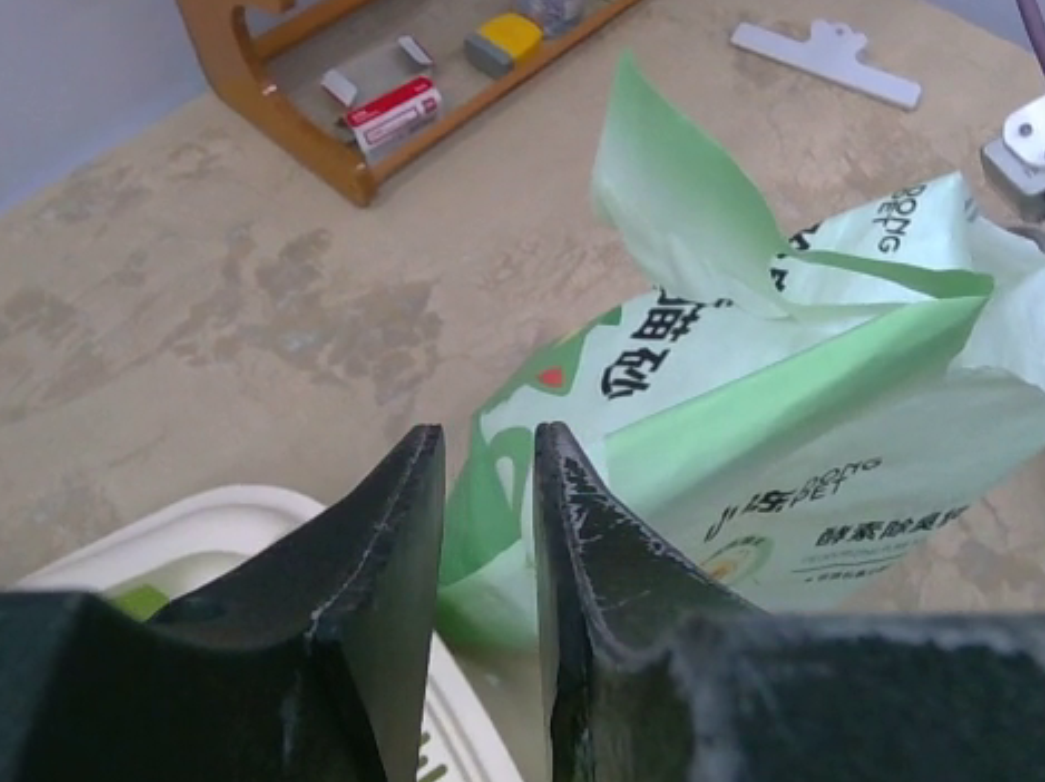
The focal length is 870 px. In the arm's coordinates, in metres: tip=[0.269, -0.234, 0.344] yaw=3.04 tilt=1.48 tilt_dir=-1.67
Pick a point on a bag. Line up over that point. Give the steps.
Bag: at (801, 406)
Where the gripper would land: (540, 767)
Error right in the image: about 0.072 m
Error up in the image: about 0.039 m
Image right, in the arm's axes = (cos(yaw), sin(yaw)) = (cos(3.04), sin(3.04)) = (-0.995, 0.101)
Image up, in the arm's axes = (-sin(yaw), cos(yaw)) = (-0.101, -0.995)
Move = error right * image right + error up * image up = 0.072 * (-0.995, 0.101) + 0.039 * (-0.101, -0.995) = (-0.076, -0.032) m
Target = tip + move = (0.269, -0.234) + (-0.076, -0.032) = (0.193, -0.266) m
Length of the move = sqrt((-0.076)^2 + (-0.032)^2) = 0.082 m
Lined up already (within 0.02 m)? 0.082 >= 0.02, so no
